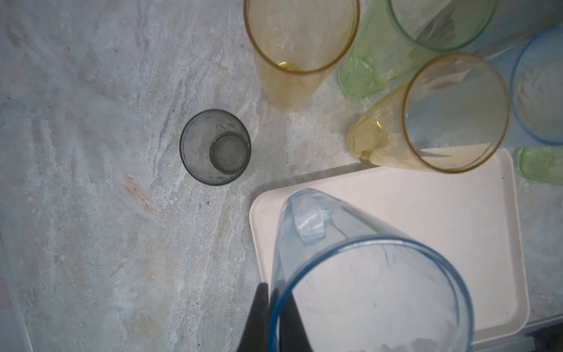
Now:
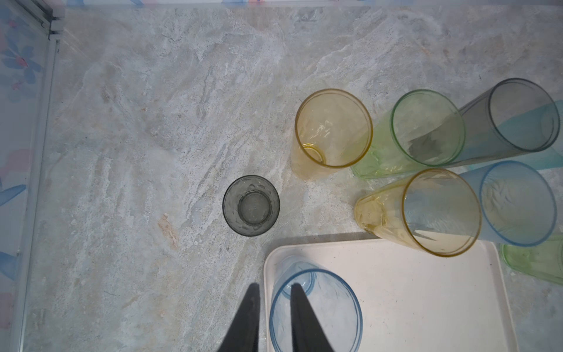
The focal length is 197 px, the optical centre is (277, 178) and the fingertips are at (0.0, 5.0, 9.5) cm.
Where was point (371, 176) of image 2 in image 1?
[365, 92]
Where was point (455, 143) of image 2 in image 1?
[482, 12]
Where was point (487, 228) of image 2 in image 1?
[516, 128]
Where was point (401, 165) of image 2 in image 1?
[401, 63]
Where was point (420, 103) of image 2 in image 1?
out of view
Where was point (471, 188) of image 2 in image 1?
[500, 77]
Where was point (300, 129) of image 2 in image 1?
[258, 36]
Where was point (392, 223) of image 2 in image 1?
[392, 143]
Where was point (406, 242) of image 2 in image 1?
[409, 165]
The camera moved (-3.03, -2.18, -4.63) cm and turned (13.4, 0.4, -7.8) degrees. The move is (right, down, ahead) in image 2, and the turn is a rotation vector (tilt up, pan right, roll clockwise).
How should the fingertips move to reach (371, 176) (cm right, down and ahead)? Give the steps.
Same point in image 1: (365, 92)
Lens distortion: small, but non-square pixels can throw off triangulation
Depth ≈ 31.4 cm
Right of the camera = (x - centre x) × depth / focal length = (371 - 277) × 31.4 / 197 = 15.0 cm
Down from the camera = (y - centre y) × depth / focal length = (176 - 178) × 31.4 / 197 = -0.3 cm
Offset = (right, down, depth) - fingertips = (15.0, -0.3, 31.4) - (0.0, 5.0, 9.5) = (15.0, -5.3, 21.9) cm
Is that point where the fingertips would close? no
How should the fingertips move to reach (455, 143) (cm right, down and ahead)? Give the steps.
Same point in image 1: (482, 12)
Lens distortion: small, but non-square pixels can throw off triangulation
Depth ≈ 21.8 cm
Right of the camera ≈ 19.7 cm
Down from the camera ≈ -3.7 cm
Offset = (right, down, depth) - fingertips = (19.7, -3.7, 21.8) - (0.0, 5.0, 9.5) = (19.7, -8.7, 12.3) cm
Is that point where the fingertips would close? no
